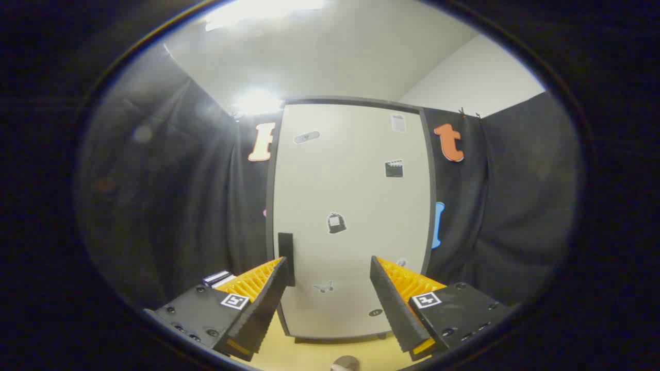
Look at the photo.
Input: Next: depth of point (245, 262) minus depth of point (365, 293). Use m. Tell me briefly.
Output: 0.507 m farther.
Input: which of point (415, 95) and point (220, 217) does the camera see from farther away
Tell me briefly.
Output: Point (415, 95), I'd say.
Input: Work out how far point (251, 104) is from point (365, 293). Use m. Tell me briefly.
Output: roughly 1.606 m
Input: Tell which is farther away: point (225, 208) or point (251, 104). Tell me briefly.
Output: Point (251, 104), I'd say.
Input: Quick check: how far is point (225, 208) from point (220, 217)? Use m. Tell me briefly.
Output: About 0.074 m.
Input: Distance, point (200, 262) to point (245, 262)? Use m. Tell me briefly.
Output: The distance is about 0.316 m.
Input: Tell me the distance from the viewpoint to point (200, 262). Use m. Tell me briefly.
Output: Looks like 0.695 m.
